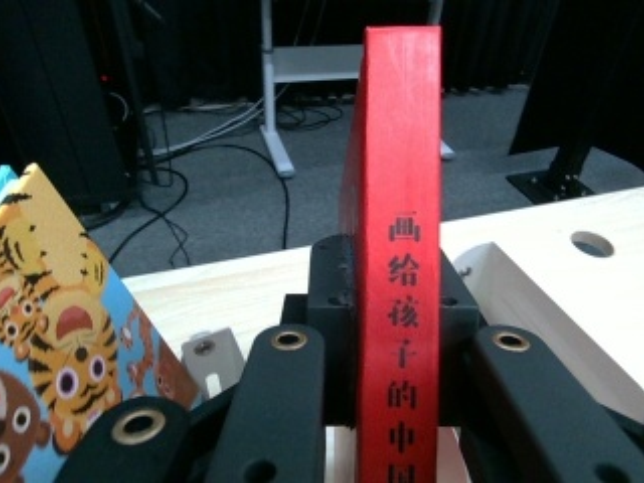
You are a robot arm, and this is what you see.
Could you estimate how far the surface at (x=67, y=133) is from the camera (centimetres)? I'd estimate 124.5cm.
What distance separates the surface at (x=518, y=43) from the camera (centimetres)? It's about 250.9cm away.
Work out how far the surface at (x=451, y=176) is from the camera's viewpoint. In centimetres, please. Depth: 186.1cm.
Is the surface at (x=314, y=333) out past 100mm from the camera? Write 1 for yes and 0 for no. 0
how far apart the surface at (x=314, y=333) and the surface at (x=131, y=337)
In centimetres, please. I'd say 11.7cm.
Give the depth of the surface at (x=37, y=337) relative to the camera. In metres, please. Roughly 0.118m from the viewpoint.
